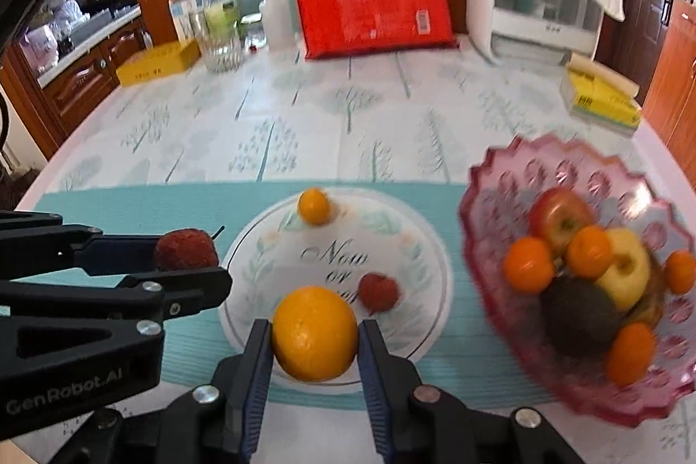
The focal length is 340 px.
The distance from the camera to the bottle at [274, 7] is 56 cm.
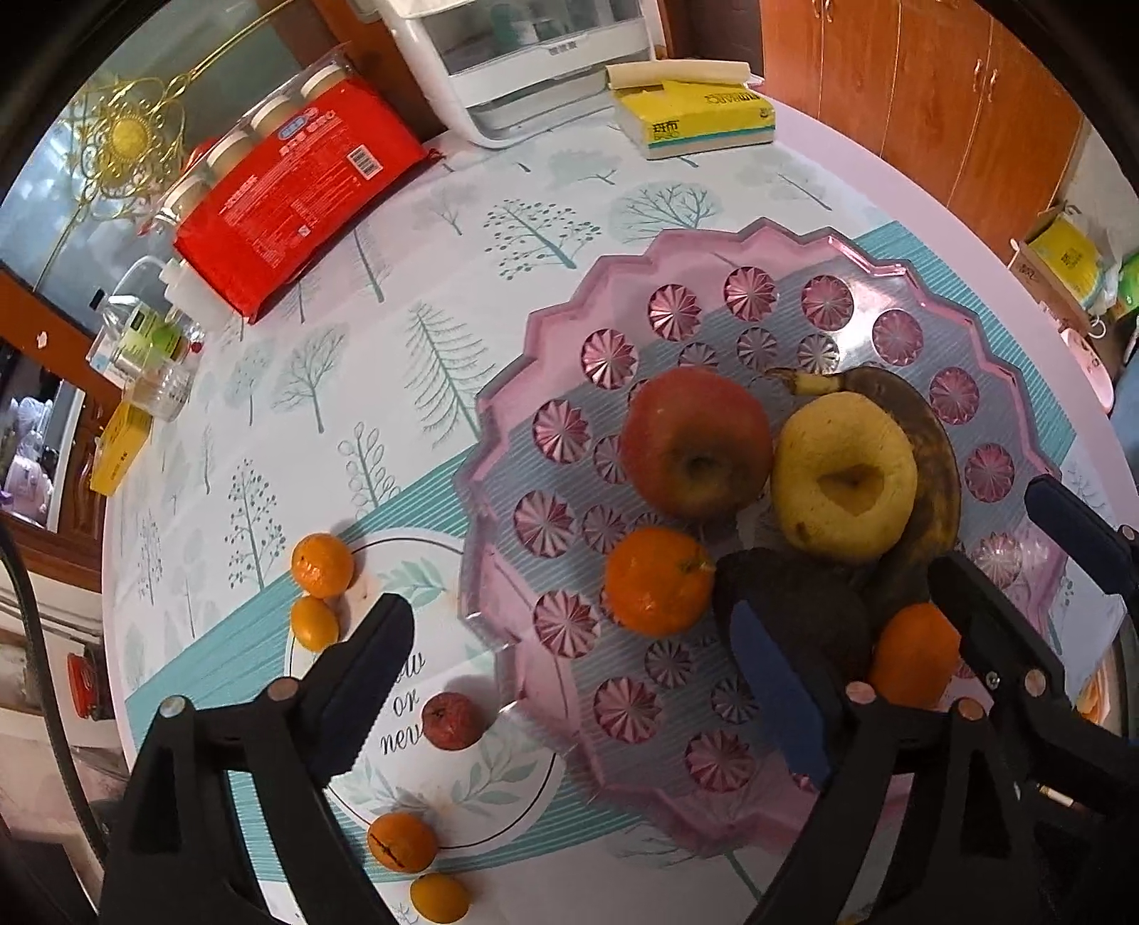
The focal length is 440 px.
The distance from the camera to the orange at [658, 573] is 16 cm.
